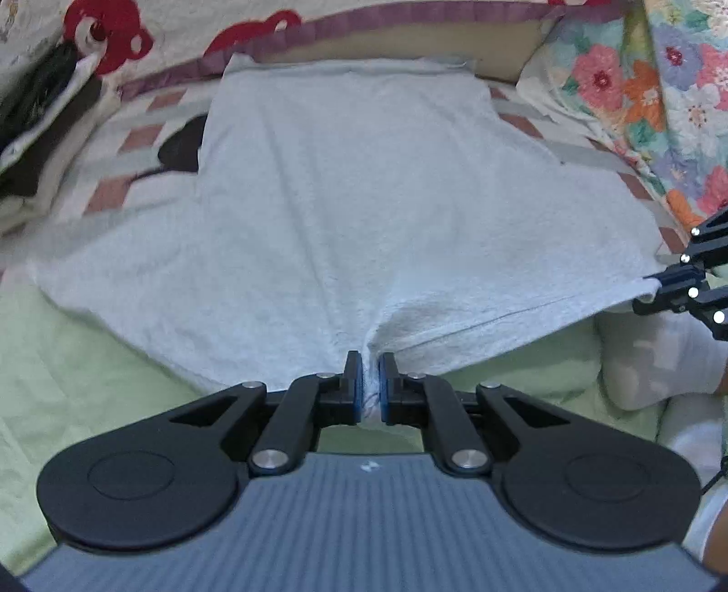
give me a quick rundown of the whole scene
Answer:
A pale grey piece of fabric is spread out in the middle, with a black gripper pinching its near edge and another dark gripper at the right holding a corner. Under and around it are light green and striped fabrics, with a stack of folded cloth at the left. A colourful floral fabric is at the upper right, and a pale cloth with red cartoon-like shapes is at the back.
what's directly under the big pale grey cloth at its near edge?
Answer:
A light green fabric surface.
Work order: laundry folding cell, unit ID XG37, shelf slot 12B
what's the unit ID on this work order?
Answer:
The unit ID is XG37.
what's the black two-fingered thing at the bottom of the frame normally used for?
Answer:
It's a gripper, used for grasping and holding objects.
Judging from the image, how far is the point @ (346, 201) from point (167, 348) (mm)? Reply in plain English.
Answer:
It's about 216mm.
